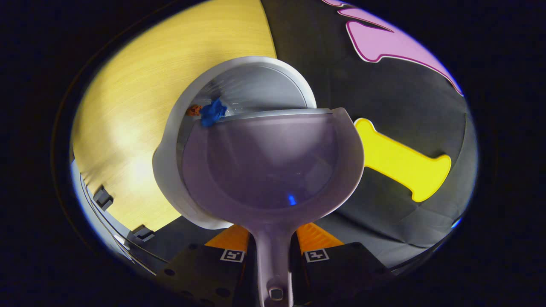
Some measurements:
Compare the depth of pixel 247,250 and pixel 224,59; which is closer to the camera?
pixel 247,250
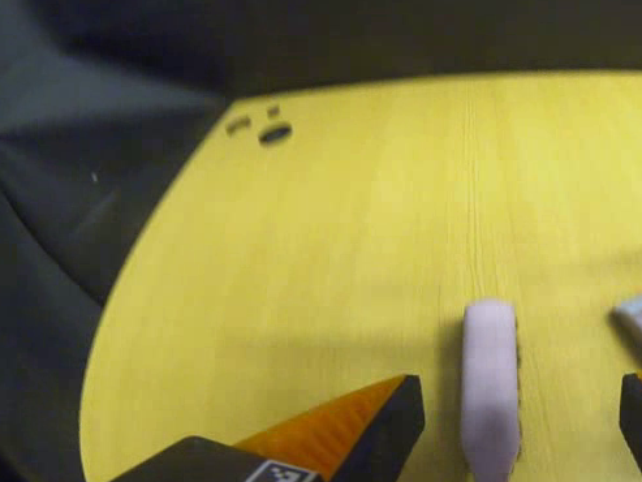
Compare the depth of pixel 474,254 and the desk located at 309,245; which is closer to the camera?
pixel 474,254
